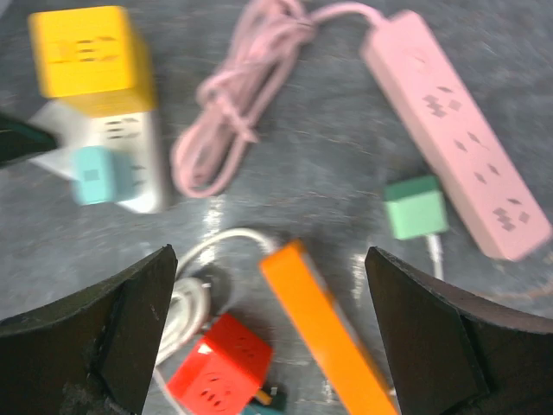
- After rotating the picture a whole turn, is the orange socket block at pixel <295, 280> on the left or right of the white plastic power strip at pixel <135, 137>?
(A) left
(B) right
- (B)
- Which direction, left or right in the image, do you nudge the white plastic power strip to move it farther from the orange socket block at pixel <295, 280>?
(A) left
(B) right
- (A)
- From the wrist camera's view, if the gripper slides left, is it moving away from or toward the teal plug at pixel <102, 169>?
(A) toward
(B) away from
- (A)
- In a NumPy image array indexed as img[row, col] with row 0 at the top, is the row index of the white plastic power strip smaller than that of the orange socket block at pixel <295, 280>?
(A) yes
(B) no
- (A)
